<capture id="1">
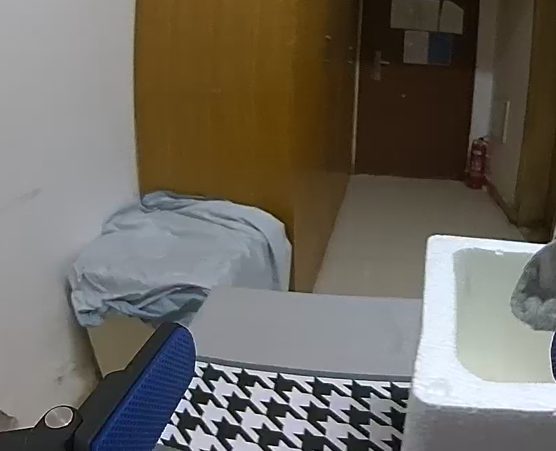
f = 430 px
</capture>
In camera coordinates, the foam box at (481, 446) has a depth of 14.7 centimeters.
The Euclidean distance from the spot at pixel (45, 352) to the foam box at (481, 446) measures 121.8 centimeters.
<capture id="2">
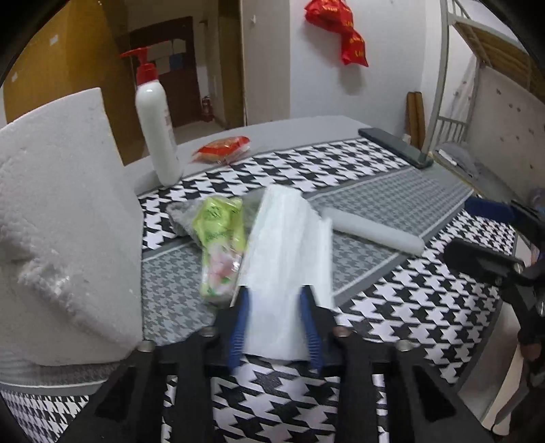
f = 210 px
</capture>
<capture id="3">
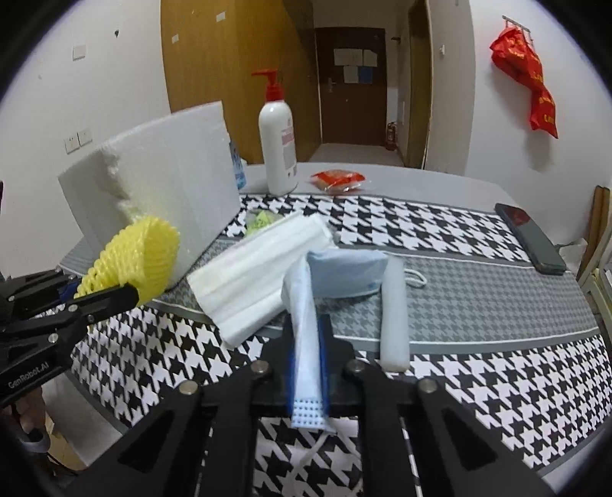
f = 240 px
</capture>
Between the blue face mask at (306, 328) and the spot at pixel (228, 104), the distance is 149.4 centimeters.
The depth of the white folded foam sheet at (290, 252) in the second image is 13.5 centimeters.
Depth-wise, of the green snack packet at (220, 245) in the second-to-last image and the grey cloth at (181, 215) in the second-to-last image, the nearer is the green snack packet.
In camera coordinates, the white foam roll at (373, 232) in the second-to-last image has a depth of 17.7 centimeters.
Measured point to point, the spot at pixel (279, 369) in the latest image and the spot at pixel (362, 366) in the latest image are 3.1 centimeters apart.
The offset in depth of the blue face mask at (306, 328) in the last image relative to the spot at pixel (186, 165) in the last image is -10.2 centimeters.
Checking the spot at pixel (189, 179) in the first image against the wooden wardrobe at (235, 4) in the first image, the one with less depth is the wooden wardrobe at (235, 4) in the first image.
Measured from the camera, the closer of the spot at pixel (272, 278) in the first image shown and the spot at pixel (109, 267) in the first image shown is the spot at pixel (109, 267) in the first image shown.
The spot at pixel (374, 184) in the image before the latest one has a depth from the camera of 25.0 centimeters.
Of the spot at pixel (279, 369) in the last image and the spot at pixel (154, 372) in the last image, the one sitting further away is the spot at pixel (154, 372) in the last image.
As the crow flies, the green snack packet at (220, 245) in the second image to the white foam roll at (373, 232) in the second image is 13.4 centimeters.
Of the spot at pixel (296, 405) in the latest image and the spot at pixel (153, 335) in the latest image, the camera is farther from the spot at pixel (153, 335) in the latest image.
